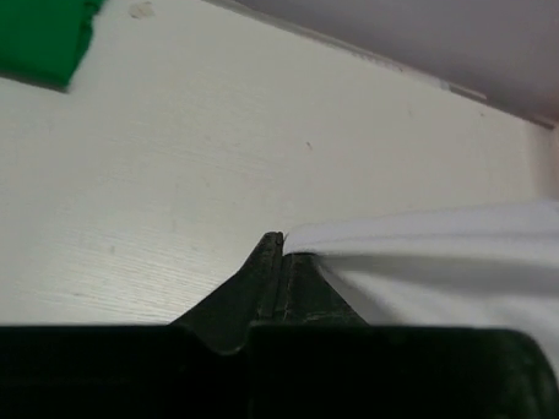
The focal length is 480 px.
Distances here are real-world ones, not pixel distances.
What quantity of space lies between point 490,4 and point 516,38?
76 mm

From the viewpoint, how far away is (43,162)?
49.0cm

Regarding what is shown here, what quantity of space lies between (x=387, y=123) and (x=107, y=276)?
404mm

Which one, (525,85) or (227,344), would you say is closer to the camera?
(227,344)

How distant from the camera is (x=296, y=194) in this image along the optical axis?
1.855 ft

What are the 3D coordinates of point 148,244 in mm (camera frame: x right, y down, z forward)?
(-131, 35, 493)

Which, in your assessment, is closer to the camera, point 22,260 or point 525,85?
point 22,260

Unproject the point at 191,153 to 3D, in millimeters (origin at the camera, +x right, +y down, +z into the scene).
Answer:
(-98, -63, 543)

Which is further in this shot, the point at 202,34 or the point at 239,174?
the point at 202,34

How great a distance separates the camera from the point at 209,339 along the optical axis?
73 mm

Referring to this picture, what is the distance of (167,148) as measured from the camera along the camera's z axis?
1.759 ft

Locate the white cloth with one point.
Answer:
(510, 275)

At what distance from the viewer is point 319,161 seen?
0.593 metres

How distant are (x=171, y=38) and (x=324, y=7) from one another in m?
0.214

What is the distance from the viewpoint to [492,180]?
671mm

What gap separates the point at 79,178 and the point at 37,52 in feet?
0.459

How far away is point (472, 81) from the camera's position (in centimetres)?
72.9

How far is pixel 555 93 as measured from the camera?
2.372 ft
